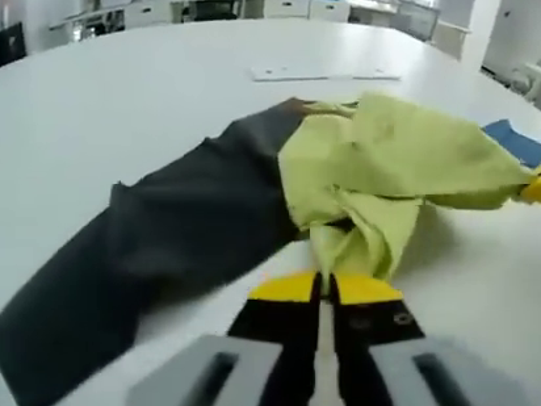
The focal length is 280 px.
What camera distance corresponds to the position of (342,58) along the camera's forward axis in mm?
533

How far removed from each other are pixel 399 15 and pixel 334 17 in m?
0.774

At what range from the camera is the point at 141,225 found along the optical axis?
197 mm

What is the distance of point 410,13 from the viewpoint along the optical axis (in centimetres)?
200.4

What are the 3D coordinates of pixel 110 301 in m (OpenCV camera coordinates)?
(-0.110, 0.070, 0.158)

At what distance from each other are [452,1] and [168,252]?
4.951m

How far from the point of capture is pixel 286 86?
0.406 metres

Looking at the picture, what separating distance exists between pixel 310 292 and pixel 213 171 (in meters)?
0.181

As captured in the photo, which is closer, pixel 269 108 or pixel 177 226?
pixel 177 226

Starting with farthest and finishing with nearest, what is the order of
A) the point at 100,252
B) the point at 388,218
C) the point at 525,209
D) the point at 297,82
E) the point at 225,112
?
the point at 297,82, the point at 225,112, the point at 525,209, the point at 100,252, the point at 388,218

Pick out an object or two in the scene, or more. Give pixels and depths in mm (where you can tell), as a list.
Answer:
- blue sleeve (520,141): 320 mm
- table (47,124)
- dark grey sleeve (152,242): 189 mm

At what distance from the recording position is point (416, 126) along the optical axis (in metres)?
0.187

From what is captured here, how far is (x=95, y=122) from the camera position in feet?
1.043

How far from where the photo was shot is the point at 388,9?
2.224 meters

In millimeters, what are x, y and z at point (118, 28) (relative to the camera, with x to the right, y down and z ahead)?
(-2373, -2340, 3009)

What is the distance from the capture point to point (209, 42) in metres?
0.588

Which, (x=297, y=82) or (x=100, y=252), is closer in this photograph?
(x=100, y=252)

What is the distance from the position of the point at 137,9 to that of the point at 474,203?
7.791 ft
